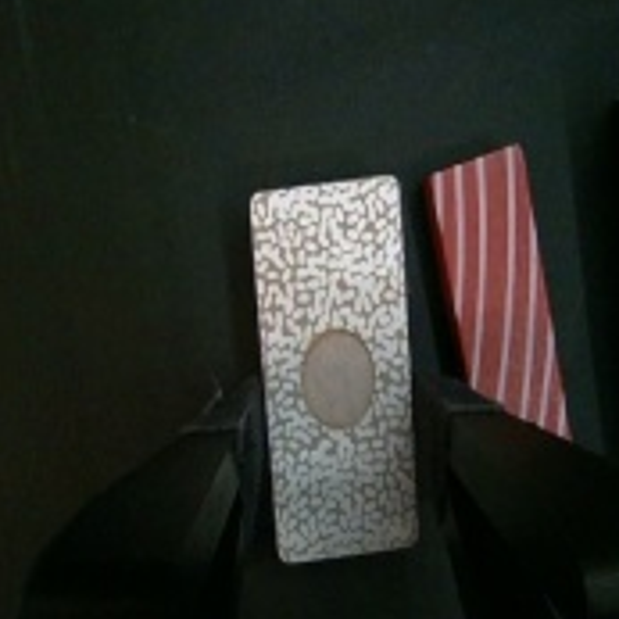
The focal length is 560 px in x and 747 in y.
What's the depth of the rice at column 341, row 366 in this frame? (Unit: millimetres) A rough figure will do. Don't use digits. one hundred thirty-five millimetres
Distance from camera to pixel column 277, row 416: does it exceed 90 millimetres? yes
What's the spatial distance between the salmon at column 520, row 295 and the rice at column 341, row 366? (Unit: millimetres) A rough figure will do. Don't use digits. fifty millimetres
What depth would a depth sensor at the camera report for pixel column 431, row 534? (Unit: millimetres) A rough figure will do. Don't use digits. one hundred fifty-eight millimetres
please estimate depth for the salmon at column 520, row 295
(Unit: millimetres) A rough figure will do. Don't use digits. one hundred forty-six millimetres
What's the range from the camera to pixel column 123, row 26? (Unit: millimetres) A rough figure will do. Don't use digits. one hundred fifty-three millimetres
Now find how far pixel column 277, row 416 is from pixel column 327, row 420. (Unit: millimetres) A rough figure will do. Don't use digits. twelve millimetres
